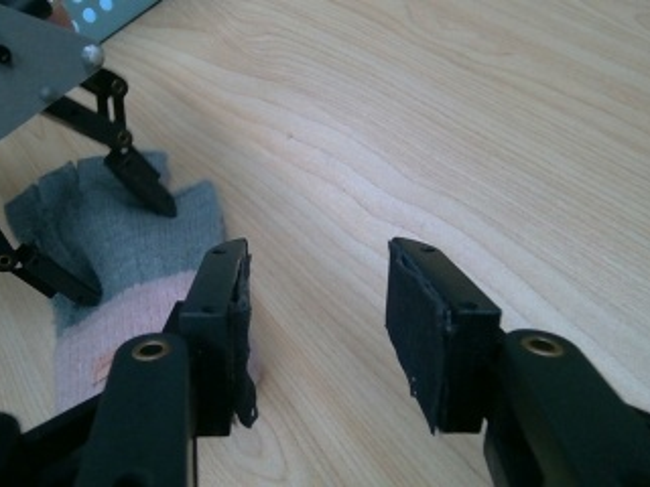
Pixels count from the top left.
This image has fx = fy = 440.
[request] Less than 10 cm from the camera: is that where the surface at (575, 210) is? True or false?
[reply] false
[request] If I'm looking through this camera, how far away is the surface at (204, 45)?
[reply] 29.7 cm
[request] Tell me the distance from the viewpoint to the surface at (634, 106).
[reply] 23.3 cm
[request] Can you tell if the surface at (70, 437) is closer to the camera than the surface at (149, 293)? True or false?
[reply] true
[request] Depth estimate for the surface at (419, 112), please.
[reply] 24.7 cm
